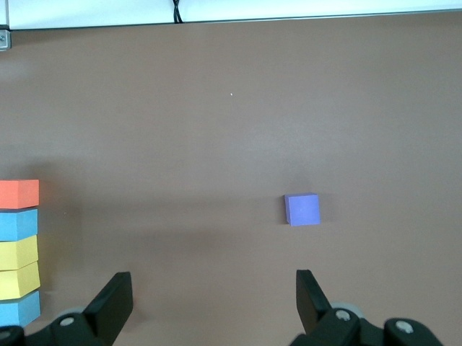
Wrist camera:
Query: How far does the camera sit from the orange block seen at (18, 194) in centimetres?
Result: ~58.4 cm.
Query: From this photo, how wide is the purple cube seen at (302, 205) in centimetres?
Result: ~6.5 cm.
